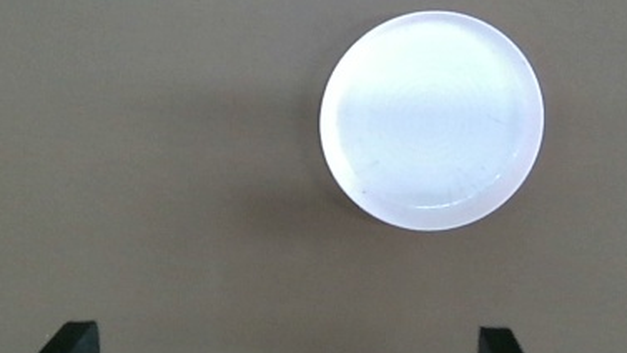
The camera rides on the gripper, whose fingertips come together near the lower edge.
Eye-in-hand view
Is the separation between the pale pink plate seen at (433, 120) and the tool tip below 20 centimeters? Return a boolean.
False
